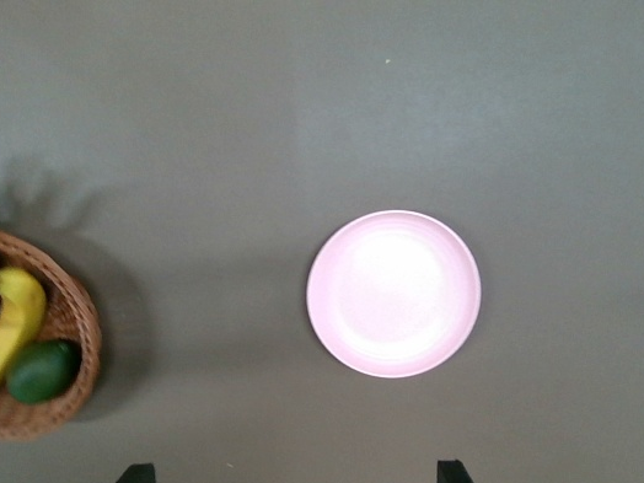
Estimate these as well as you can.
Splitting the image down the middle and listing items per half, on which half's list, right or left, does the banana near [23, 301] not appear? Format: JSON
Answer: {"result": "right"}
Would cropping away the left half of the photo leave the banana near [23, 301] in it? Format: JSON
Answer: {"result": "no"}
